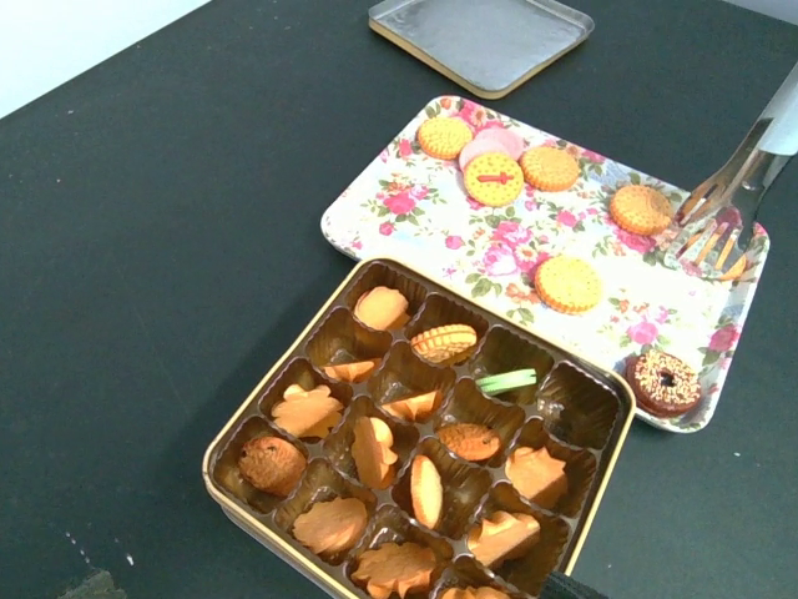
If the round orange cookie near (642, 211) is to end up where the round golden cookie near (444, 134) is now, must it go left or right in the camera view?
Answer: left
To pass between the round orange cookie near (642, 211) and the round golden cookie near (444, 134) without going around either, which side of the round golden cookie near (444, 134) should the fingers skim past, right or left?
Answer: right
